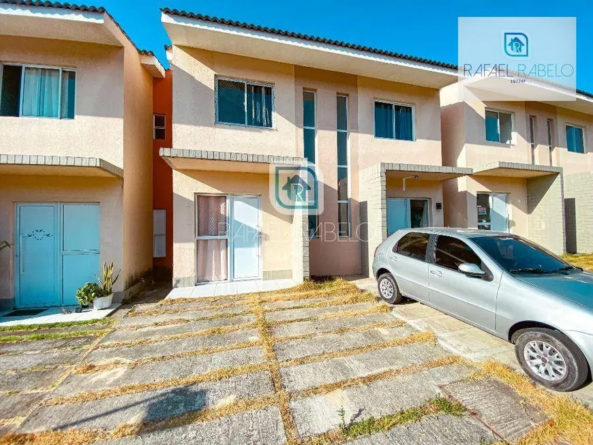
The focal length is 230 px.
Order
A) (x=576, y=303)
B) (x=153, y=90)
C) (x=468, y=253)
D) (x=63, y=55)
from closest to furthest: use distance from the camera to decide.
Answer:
(x=576, y=303) < (x=468, y=253) < (x=63, y=55) < (x=153, y=90)

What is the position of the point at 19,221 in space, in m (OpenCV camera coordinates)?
(-6.44, -0.03, 5.40)

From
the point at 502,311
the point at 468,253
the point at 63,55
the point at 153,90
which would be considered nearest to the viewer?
the point at 502,311

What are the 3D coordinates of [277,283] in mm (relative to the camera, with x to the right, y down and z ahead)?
(-542, 1711, 6477)

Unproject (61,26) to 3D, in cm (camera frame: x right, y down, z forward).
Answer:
(-518, -431, 512)

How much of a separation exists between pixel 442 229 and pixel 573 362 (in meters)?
2.28

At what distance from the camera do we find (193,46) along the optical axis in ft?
20.7

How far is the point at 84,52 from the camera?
222 inches

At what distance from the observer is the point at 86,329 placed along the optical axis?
421cm

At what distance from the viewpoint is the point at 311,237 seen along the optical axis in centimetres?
718

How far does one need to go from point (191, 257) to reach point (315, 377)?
4807 millimetres

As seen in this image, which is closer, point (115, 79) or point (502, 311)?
point (502, 311)

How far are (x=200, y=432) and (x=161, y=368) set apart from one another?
1.29 m

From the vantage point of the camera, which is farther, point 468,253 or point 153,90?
point 153,90

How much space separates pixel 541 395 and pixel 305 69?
330 inches

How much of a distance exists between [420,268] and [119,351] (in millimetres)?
4923

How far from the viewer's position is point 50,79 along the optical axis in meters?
5.59

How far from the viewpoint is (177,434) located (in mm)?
2008

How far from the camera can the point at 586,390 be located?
7.71 ft

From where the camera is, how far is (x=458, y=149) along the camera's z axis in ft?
28.9

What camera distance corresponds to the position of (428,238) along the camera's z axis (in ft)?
13.6

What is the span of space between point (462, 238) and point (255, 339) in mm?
3587

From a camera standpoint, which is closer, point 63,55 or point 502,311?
point 502,311
